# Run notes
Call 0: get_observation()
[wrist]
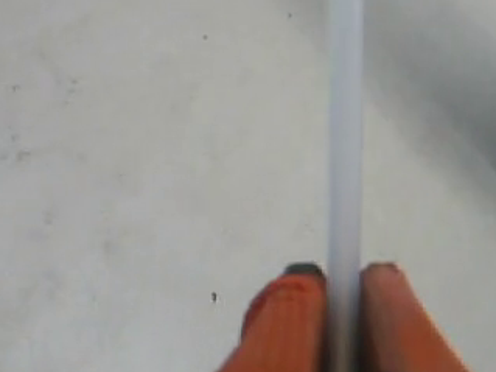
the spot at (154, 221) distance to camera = 28 cm.
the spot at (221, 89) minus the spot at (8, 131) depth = 5 cm.
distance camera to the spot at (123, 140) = 28 cm.
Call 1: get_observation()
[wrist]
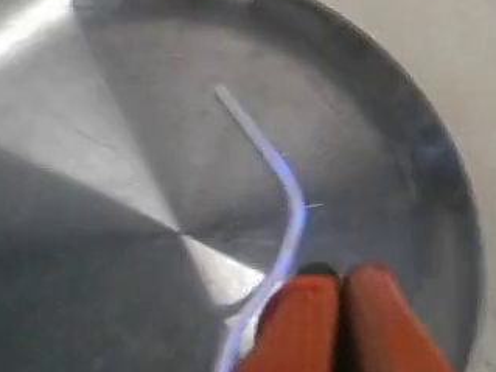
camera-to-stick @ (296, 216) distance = 33 cm.
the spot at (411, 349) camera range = 9 cm.
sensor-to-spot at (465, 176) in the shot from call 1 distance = 34 cm.
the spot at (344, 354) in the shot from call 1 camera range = 10 cm.
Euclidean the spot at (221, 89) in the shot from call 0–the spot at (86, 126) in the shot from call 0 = 6 cm.
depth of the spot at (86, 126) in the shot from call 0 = 28 cm.
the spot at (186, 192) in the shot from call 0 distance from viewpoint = 29 cm.
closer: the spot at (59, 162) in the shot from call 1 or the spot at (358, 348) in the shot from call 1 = The spot at (358, 348) in the shot from call 1.
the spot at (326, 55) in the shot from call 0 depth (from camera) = 34 cm.
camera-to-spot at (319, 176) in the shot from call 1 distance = 34 cm.
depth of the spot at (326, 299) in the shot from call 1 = 10 cm.
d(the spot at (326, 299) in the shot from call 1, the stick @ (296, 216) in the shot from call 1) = 23 cm.
